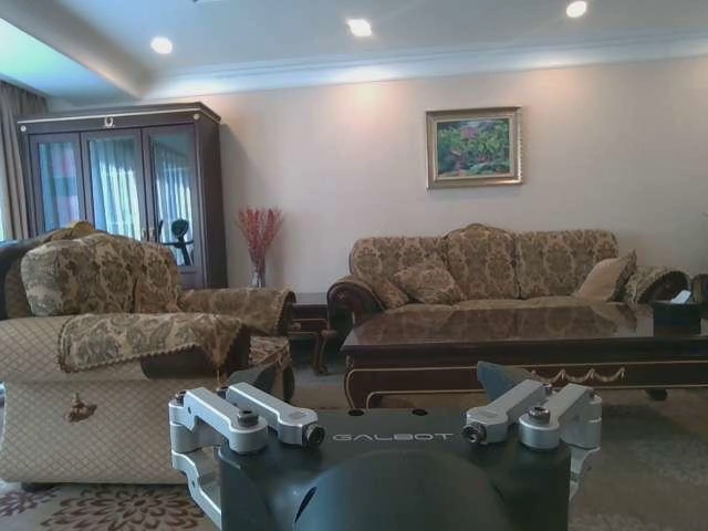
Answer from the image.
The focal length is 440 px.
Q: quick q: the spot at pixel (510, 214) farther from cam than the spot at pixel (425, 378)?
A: Yes.
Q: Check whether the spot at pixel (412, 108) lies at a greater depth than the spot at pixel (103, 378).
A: Yes.
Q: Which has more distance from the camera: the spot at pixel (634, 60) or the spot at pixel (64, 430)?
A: spot at pixel (634, 60)
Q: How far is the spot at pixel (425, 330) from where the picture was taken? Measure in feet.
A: 6.4
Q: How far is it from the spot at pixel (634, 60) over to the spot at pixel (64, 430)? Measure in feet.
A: 14.7
